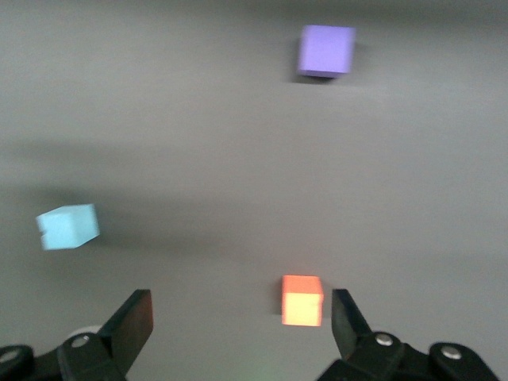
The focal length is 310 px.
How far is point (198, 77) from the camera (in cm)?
50.4
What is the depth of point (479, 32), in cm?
46.4
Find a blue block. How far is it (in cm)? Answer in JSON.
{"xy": [67, 226], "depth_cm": 51.3}
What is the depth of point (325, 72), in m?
0.45
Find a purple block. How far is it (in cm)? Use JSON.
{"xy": [327, 47], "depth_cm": 43.4}
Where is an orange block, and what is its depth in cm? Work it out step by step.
Pixel: (302, 290)
Opposite edges: (302, 325), (303, 275)
Span in pixels = sqrt((303 - 302)**2 + (325 - 275)**2) = 50 px
Physical span ~ 8.4 cm
Depth = focal length * physical span / span in pixels = 310 * 8.4 / 50 = 52.1 cm
